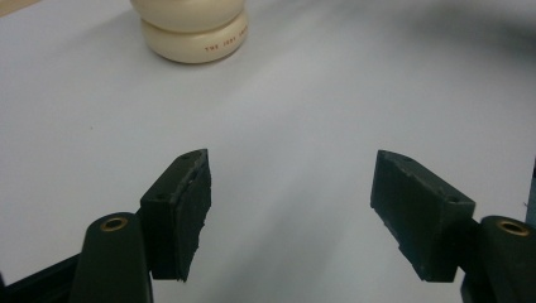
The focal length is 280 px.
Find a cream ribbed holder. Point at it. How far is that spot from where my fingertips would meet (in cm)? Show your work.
Where the fingertips would meet: pixel (291, 169), depth ≈ 11.4 cm
Cream ribbed holder: pixel (194, 29), depth ≈ 23.0 cm
Forward = object depth − fingertip depth = 23.0 − 11.4 = 11.6 cm
Right of the fingertips ≈ -7.2 cm
Down from the fingertips ≈ -11.0 cm
Straight-line distance = √(forward² + right² + down²) = √(11.6² + (-7.2)² + (-11.0)²) = 17.5 cm
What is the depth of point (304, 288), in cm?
16.0
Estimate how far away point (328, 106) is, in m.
0.241
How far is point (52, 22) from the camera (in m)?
0.289
